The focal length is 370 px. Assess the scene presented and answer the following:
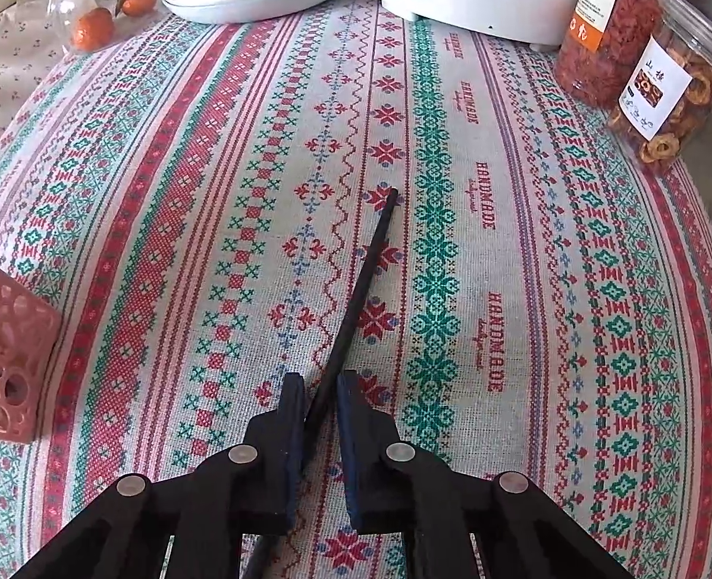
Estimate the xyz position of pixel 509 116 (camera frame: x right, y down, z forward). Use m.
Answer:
(0.092, -0.101, 0.185)

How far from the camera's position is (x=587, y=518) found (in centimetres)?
10.2

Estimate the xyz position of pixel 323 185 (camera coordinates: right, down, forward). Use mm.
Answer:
(-14, -47, 160)

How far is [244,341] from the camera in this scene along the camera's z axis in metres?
0.131

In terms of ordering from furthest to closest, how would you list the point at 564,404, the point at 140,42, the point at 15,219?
the point at 140,42
the point at 15,219
the point at 564,404

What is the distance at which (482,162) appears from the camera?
0.169 metres

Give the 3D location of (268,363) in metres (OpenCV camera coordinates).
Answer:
(-0.031, 0.027, 0.128)

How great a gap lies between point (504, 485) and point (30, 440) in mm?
180

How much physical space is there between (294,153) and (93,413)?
150mm

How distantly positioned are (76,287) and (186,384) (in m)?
0.079

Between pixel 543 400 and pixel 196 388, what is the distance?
13.1 centimetres

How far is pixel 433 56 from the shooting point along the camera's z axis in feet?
0.679

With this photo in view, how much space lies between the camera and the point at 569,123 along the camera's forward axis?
0.620 ft

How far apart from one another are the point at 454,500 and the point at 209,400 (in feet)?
0.305

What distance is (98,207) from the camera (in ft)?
0.502

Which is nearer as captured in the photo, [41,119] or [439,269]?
[439,269]

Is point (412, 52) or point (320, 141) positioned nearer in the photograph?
point (320, 141)

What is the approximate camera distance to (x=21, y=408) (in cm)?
10.0

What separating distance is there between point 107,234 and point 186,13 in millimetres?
200

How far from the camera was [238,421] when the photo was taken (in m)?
0.118

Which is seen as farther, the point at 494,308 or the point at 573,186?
the point at 573,186

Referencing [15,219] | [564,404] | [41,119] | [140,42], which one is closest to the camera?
[564,404]

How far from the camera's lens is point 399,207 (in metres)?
0.157
